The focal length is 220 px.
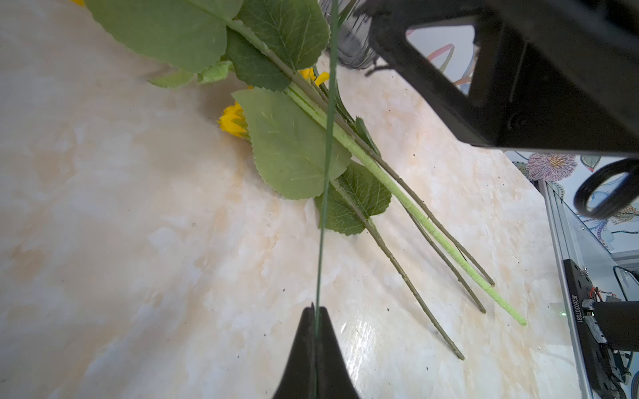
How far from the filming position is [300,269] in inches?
6.70

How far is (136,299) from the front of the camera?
0.121 metres

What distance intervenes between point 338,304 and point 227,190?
11.8 centimetres

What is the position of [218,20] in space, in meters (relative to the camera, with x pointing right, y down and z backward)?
(-0.053, -0.088, -0.121)

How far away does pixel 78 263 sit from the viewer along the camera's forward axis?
0.377ft

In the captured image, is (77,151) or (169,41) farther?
(77,151)

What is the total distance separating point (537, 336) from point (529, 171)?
16.96 inches

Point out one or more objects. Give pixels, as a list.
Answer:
- thin green stem [320, 242]

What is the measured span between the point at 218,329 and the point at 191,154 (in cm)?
11.2

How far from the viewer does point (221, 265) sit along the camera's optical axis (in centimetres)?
14.6

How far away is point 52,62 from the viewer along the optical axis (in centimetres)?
14.2

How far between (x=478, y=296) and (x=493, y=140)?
0.768 feet

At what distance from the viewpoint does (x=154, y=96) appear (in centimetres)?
16.5

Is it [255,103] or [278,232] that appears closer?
[255,103]

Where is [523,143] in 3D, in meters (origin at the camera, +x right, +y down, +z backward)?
(0.090, -0.021, -0.097)

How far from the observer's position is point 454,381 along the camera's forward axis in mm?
200

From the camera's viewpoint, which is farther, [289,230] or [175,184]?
[289,230]

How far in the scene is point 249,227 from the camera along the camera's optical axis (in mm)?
163
